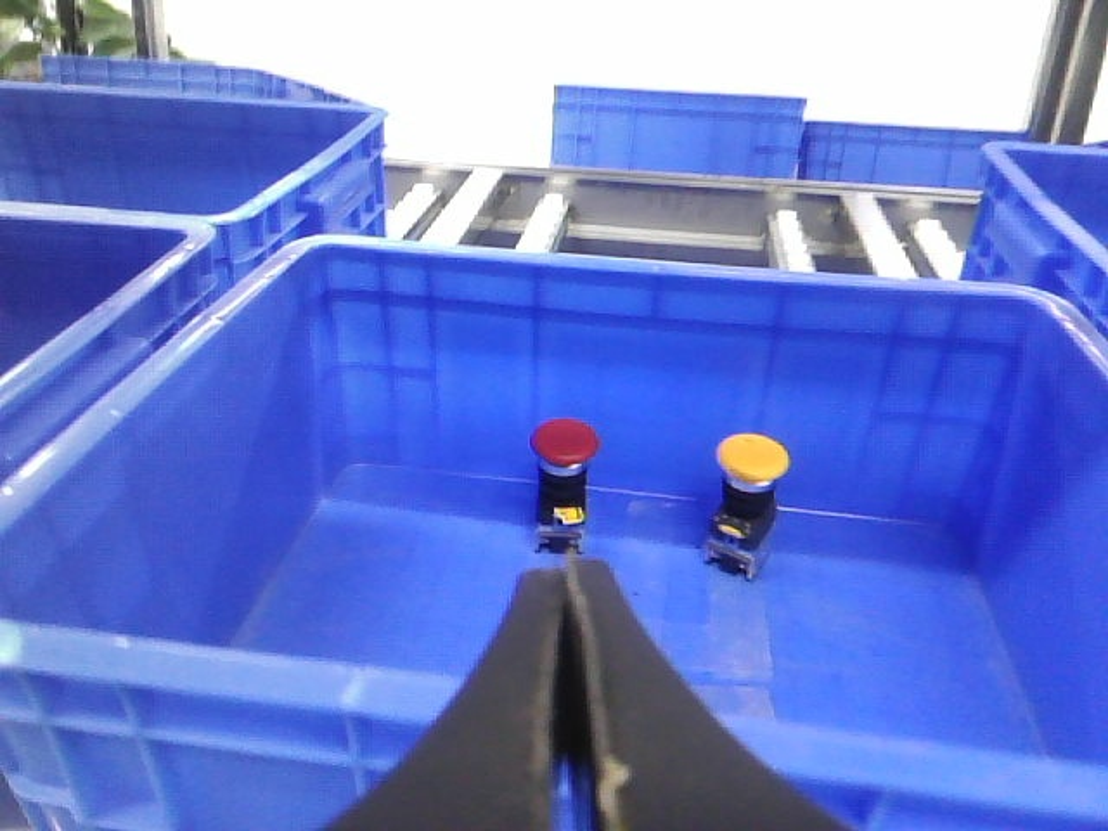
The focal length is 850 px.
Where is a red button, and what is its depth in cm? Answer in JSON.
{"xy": [566, 442], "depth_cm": 46.9}
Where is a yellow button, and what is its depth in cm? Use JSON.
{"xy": [748, 457], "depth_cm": 45.6}
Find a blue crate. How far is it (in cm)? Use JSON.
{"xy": [264, 558], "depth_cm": 46.4}
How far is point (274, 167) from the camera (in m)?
0.808
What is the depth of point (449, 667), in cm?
42.7
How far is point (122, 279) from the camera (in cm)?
52.2
